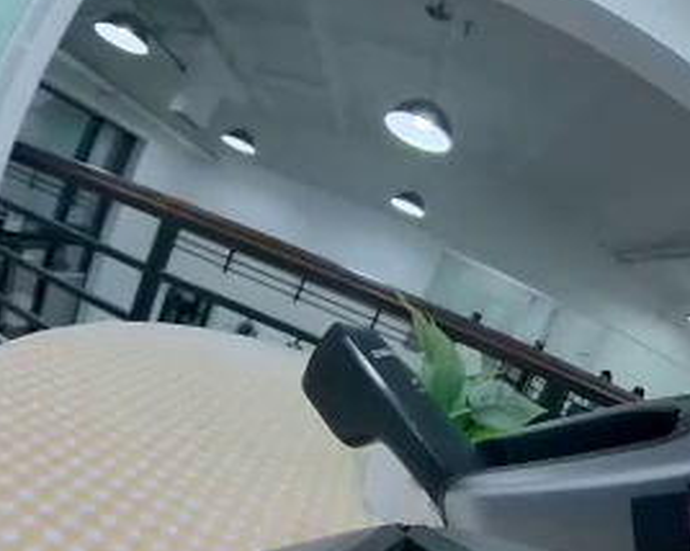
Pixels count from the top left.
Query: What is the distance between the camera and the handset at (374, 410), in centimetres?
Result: Depth: 14.3 cm.
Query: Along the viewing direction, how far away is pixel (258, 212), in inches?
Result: I'd estimate 253.2 in.
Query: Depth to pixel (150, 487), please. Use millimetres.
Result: 286 mm.
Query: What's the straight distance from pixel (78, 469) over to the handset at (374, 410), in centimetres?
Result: My estimate is 28.3 cm.
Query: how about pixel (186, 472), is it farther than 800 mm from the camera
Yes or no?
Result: No
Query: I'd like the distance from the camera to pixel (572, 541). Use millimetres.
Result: The depth is 83 mm.
